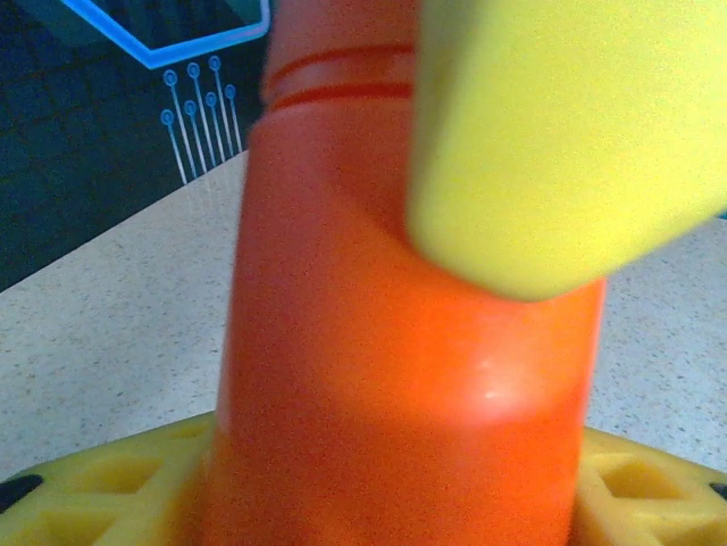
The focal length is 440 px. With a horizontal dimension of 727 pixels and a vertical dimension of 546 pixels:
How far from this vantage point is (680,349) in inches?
14.06

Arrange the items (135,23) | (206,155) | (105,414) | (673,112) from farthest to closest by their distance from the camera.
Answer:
(206,155), (135,23), (105,414), (673,112)

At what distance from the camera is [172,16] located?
47.7 cm

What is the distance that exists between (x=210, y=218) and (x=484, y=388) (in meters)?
0.496

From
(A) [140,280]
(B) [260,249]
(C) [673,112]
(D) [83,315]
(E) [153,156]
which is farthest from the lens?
(E) [153,156]

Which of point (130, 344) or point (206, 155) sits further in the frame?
point (206, 155)

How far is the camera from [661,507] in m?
0.054

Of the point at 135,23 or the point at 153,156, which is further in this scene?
the point at 153,156

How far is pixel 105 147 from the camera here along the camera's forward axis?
0.450 meters

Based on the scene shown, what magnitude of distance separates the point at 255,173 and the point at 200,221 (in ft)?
1.564

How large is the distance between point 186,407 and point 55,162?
277 mm

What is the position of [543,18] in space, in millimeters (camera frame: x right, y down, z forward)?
(11, -15, 26)

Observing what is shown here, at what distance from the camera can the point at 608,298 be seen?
40.4 cm

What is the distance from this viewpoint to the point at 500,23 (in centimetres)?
2.7

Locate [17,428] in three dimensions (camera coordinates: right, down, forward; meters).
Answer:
(-0.231, 0.104, 0.292)

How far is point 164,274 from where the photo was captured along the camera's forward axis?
16.56 inches

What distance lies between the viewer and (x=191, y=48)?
510 mm

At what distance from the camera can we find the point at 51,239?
0.425 meters

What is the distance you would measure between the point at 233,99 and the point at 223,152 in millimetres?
73

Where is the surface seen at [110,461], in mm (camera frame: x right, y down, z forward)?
(-39, 29, 67)

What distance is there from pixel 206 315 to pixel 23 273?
189 mm

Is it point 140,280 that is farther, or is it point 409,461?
point 140,280

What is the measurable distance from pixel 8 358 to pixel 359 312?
16.08 inches
